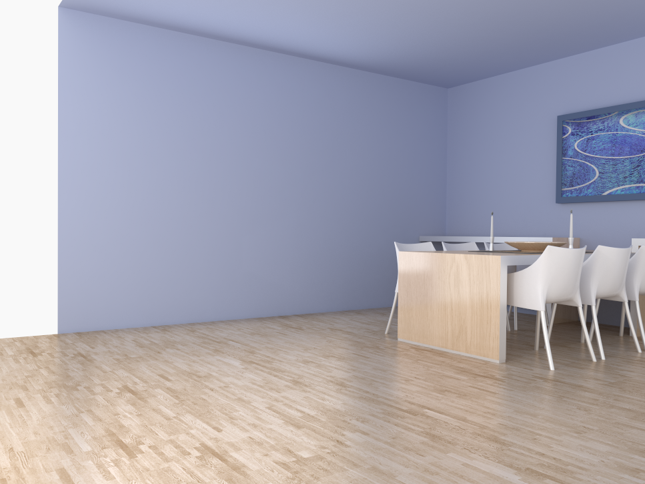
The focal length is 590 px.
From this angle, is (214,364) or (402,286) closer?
(214,364)

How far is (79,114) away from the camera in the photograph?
4.97 meters

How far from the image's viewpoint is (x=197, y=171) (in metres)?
5.58

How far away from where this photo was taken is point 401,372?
364cm

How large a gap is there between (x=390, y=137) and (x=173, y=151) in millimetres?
2662

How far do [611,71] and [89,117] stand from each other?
486cm

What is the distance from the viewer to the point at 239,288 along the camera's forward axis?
19.2ft

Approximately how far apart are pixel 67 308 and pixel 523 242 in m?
3.80

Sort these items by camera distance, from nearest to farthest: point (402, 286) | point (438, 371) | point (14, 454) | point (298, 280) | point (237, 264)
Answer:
point (14, 454), point (438, 371), point (402, 286), point (237, 264), point (298, 280)

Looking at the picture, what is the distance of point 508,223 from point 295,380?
4.11 metres

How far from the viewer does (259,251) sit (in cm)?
597

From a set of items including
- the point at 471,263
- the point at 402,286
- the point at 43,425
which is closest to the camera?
the point at 43,425

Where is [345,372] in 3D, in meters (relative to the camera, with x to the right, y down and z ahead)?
(0.14, 0.80, 3.63)

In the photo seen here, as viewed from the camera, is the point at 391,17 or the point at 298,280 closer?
the point at 391,17

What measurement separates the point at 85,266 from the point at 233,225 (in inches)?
56.4

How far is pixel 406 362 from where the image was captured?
155 inches

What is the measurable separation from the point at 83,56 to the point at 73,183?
1076mm

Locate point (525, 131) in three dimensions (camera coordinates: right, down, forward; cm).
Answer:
(223, -122, 653)

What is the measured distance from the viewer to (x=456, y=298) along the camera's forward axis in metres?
4.25

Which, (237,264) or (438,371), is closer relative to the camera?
(438,371)

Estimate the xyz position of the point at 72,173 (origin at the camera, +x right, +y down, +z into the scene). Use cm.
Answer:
(-209, -57, 494)

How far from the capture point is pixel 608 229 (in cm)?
575

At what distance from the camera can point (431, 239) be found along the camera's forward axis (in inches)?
278
